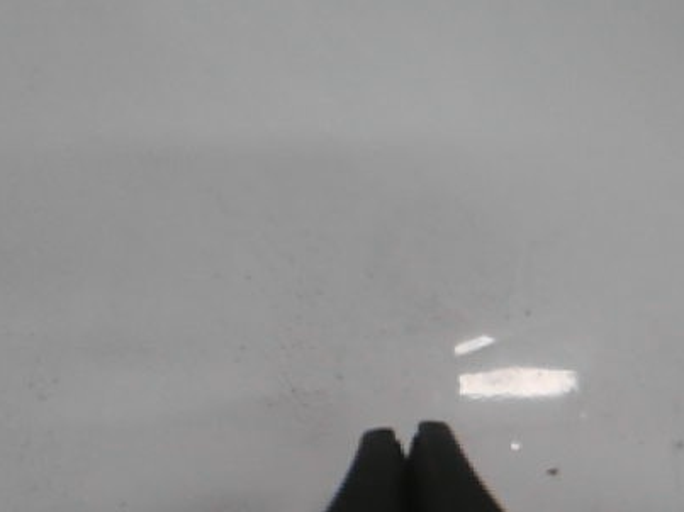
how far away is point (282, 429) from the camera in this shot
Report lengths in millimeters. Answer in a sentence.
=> From the lens, point (282, 429) is about 159 mm away.
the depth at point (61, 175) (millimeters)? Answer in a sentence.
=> The estimated depth of point (61, 175) from the camera is 165 mm.
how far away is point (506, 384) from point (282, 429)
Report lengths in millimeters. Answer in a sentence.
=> Point (506, 384) lies at a distance from point (282, 429) of about 43 mm.
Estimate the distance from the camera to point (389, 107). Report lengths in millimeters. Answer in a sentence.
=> The scene depth at point (389, 107) is 161 mm.
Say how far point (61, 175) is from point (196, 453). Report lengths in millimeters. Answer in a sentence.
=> The distance separating point (61, 175) and point (196, 453) is roughly 59 mm.
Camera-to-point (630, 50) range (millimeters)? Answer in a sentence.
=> The camera sees point (630, 50) at a depth of 159 mm.
